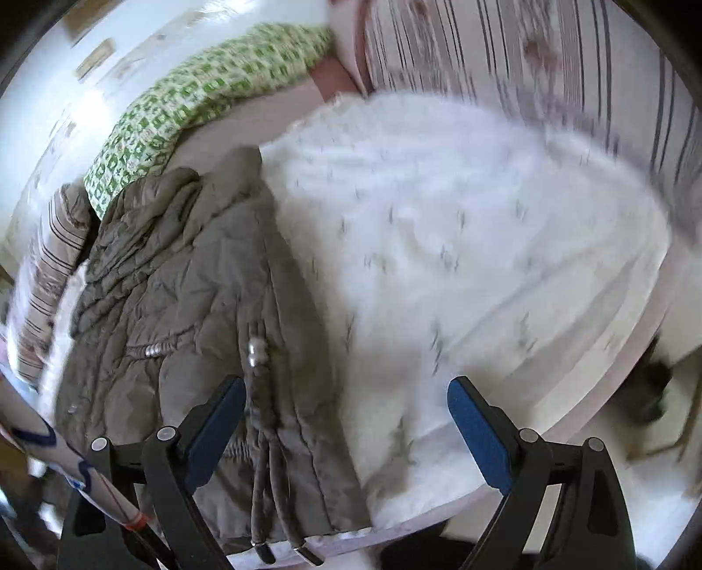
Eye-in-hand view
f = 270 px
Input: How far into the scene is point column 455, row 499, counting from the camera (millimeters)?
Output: 88 mm.
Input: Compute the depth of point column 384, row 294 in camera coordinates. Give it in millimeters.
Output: 166 mm.
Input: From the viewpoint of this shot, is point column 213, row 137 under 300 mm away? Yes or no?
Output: No.
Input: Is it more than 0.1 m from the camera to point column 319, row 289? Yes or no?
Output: Yes.
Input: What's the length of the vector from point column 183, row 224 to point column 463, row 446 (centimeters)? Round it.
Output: 38 cm.
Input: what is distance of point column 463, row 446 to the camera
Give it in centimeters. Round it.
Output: 10 cm.
